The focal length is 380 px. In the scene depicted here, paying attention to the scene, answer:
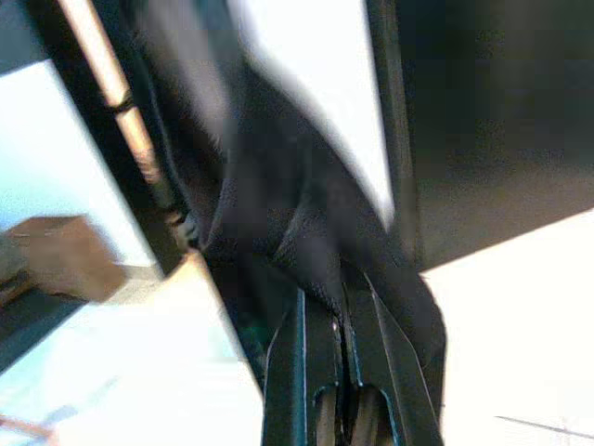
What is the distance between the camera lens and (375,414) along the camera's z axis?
66 mm

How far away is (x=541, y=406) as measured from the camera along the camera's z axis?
33.18 inches

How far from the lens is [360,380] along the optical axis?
6.6cm

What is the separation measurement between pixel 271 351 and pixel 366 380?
1.9 centimetres

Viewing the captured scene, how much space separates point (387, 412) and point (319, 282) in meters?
0.029

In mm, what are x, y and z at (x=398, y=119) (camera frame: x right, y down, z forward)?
(280, -250, 993)

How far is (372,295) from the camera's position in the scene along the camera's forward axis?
0.083 m

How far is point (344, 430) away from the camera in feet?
0.222

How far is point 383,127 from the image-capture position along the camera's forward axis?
3.188 ft

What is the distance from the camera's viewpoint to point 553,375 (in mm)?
874

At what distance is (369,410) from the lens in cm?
6.6

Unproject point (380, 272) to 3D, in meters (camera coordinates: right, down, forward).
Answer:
(0.025, 0.017, 0.106)

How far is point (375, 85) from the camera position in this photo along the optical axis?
36.88 inches

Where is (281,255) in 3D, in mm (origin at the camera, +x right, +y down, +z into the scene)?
(-3, 10, 90)
